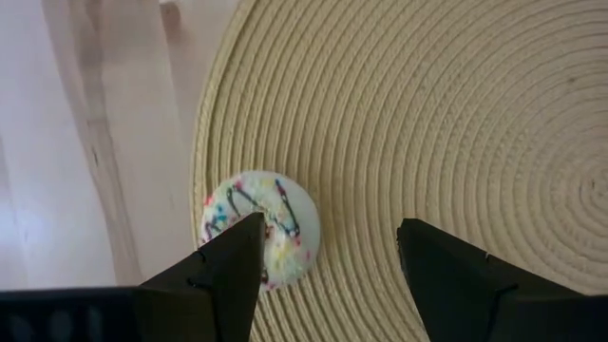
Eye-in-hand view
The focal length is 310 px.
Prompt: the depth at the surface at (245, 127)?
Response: 140 mm

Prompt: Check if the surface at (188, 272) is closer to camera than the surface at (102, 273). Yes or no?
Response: yes

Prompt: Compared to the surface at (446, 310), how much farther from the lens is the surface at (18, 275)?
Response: 73 mm

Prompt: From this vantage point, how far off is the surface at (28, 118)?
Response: 148 mm

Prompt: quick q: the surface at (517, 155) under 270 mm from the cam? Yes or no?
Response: yes

